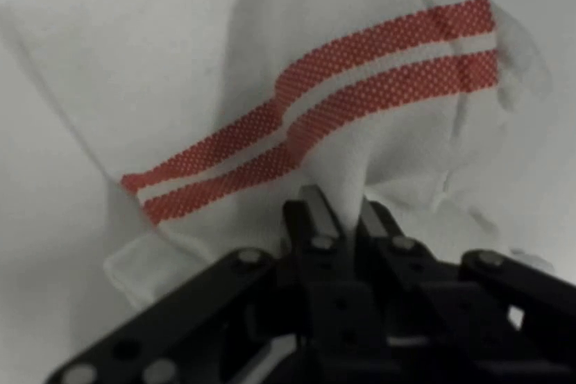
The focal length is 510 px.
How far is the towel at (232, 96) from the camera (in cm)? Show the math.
Physical size ≈ 17.0 cm
Endpoints: (67, 121), (537, 52)
Size in pixels = √((537 - 67)² + (121 - 52)²) = 475 px
Depth = focal length · physical size / size in pixels = 510 · 17.0 / 475 = 18.3 cm
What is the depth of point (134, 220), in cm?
18.4
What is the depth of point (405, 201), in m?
0.18
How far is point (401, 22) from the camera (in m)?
0.16
